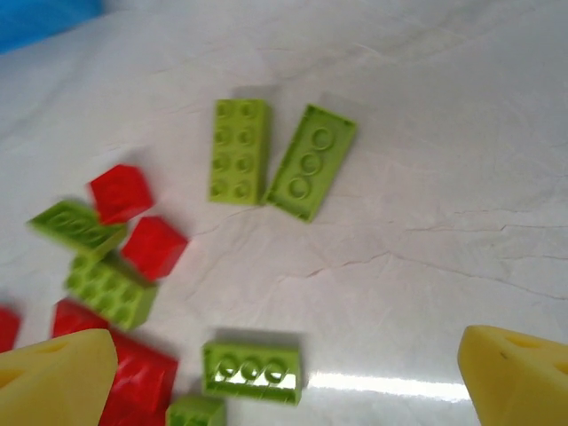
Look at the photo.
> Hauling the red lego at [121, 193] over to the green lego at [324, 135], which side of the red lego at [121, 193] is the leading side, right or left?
right
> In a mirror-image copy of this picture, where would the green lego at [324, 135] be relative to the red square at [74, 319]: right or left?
left
